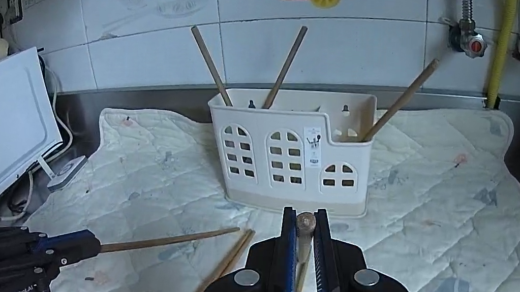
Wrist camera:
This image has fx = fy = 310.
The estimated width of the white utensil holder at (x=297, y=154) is 0.189 meters.
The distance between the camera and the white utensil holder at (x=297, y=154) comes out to 0.357 meters.
